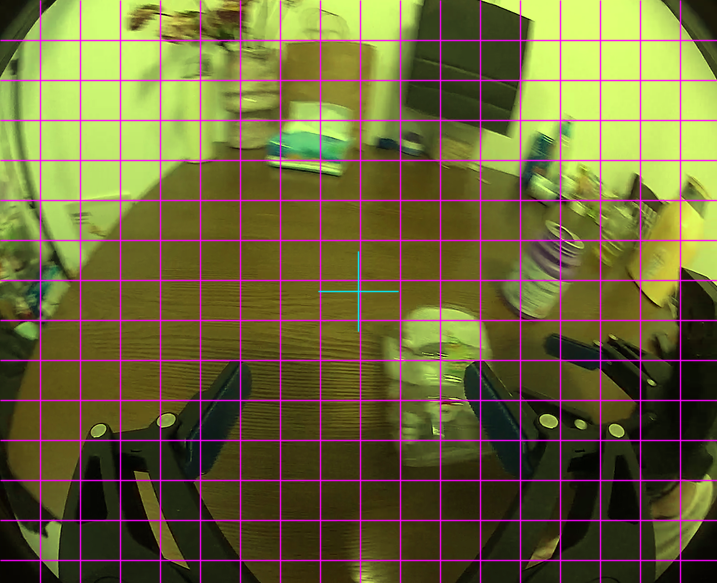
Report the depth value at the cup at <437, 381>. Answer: 6 inches
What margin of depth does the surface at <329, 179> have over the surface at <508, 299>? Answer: 7 inches
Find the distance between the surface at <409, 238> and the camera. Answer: 14 inches
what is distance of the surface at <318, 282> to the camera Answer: 11 inches
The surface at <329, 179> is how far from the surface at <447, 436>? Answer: 17 inches
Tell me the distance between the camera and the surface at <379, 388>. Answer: 8 inches
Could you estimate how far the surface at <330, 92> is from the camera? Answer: 20 inches
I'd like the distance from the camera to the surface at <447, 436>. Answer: 5 inches
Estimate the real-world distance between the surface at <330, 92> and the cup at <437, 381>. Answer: 24 inches
